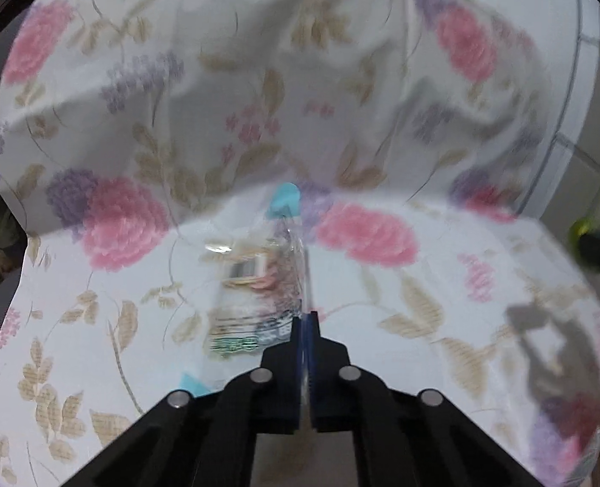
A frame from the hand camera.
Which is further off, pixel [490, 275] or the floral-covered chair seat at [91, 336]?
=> pixel [490, 275]
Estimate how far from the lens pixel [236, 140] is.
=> about 8.7 in
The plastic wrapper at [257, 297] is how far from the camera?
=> about 7.1 in
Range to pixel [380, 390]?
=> about 2.6 in
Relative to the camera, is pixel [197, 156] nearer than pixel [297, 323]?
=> no
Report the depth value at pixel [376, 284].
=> about 7.7 in
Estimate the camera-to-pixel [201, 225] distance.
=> about 9.9 in
